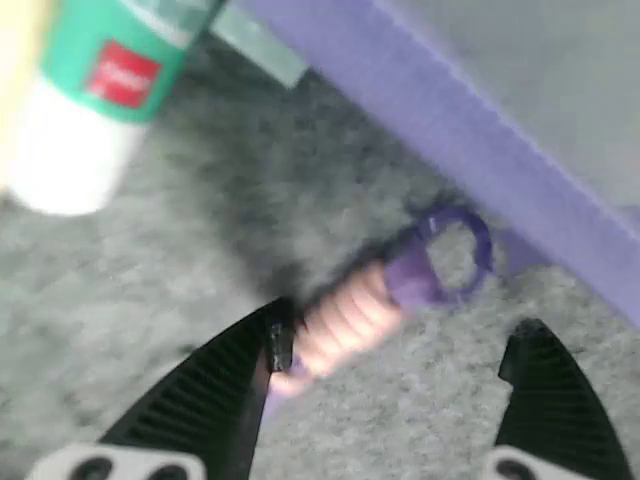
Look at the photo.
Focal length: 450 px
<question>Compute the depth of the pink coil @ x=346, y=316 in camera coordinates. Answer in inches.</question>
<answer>4.6 in.</answer>
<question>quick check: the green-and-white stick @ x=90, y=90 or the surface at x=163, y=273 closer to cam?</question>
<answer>It looks like the green-and-white stick @ x=90, y=90 is nearer.</answer>
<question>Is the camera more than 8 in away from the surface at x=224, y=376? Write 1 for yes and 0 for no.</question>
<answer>0</answer>
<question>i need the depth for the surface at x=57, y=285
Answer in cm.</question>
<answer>It's 11.4 cm away.</answer>
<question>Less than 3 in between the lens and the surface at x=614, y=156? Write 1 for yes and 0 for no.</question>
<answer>0</answer>
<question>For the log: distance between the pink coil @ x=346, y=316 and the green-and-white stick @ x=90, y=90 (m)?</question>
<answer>They're about 0.075 m apart.</answer>
